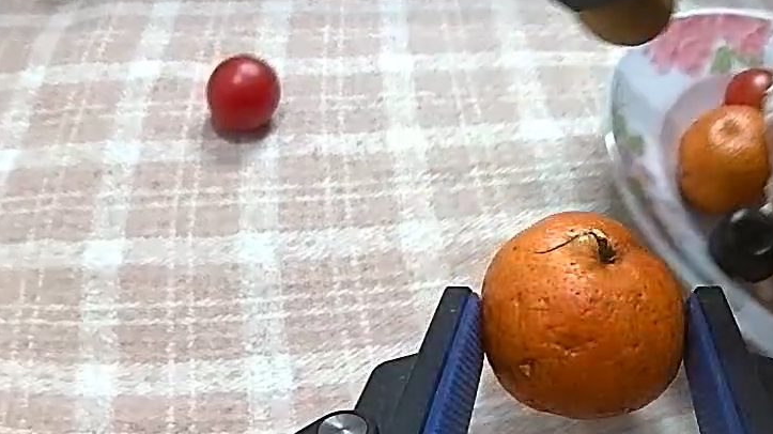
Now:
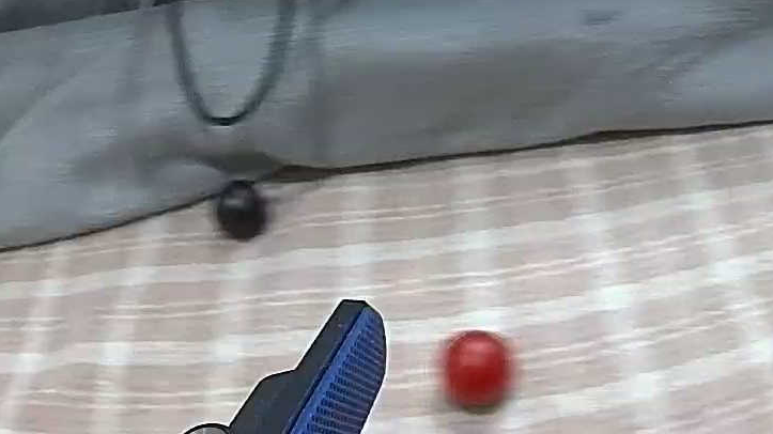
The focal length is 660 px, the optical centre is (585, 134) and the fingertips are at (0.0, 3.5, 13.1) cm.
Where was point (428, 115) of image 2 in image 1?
out of view
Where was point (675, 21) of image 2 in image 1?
out of view
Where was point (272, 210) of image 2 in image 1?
out of view
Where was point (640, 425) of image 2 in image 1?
[396, 173]
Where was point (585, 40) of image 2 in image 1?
out of view
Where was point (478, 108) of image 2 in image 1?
out of view
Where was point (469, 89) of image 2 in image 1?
out of view
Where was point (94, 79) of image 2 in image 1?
out of view
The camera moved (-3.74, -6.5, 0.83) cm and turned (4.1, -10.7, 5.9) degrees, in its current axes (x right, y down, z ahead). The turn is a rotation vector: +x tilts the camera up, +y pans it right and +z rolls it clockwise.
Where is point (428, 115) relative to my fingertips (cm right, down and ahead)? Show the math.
Same point in image 1: out of view, so can't triangulate
Depth by eye ≈ 27.3 cm
Right of the camera = (x - centre x) · depth / focal length = (428 - 585) · 27.3 / 660 = -6.5 cm
Down from the camera = (y - centre y) · depth / focal length = (115 - 134) · 27.3 / 660 = -0.8 cm
From the fingertips = (right, down, depth) - fingertips = (-6.5, -0.8, 27.3) - (0.0, 3.5, 13.1) = (-6.5, -4.3, 14.2) cm
Would closing now pinch that exact spot? no
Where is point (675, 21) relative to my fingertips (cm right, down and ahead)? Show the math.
Same point in image 1: out of view, so can't triangulate
Depth by eye ≈ 29.5 cm
Right of the camera = (x - centre x) · depth / focal length = (675 - 585) · 29.5 / 660 = 4.0 cm
Down from the camera = (y - centre y) · depth / focal length = (21 - 134) · 29.5 / 660 = -5.1 cm
From the fingertips = (right, down, depth) - fingertips = (4.0, -5.1, 29.5) - (0.0, 3.5, 13.1) = (4.0, -8.6, 16.4) cm
Would closing now pinch that exact spot? no
